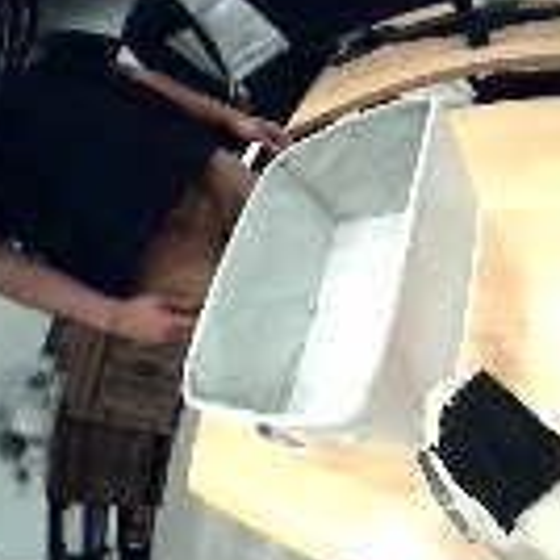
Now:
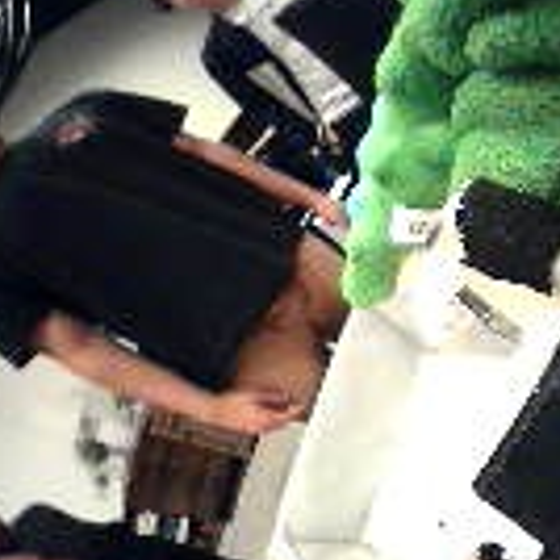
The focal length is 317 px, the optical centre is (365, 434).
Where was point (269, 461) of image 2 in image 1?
[194, 435]
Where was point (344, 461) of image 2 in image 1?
[258, 319]
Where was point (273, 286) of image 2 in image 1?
[179, 183]
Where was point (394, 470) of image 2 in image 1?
[316, 337]
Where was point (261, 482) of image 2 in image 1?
[188, 458]
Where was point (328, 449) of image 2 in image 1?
[238, 300]
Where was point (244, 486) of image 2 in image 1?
[171, 466]
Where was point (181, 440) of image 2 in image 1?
[100, 421]
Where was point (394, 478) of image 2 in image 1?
[316, 345]
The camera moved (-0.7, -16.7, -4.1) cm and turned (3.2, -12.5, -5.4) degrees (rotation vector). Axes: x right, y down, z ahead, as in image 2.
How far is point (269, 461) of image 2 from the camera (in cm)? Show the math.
Match in image 1: (194, 435)
Lens distortion: too large to triangulate
Estimated depth: about 225.5 cm
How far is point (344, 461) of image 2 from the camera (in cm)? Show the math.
Match in image 1: (258, 319)
Lens distortion: too large to triangulate
Estimated depth: about 43.6 cm
